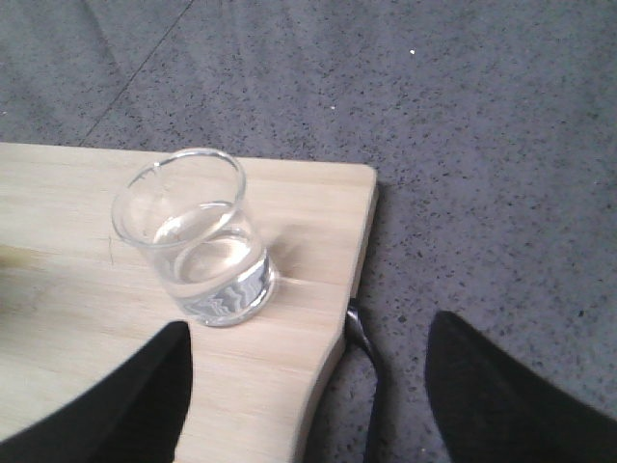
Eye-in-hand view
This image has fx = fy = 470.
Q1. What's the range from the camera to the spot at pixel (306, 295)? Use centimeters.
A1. around 20.2 cm

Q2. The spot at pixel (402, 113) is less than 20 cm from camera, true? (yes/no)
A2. no

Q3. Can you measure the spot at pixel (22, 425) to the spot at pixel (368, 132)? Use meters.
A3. around 0.230 m

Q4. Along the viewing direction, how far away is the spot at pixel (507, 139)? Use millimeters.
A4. around 275 mm

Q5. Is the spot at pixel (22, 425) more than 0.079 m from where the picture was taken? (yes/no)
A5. yes

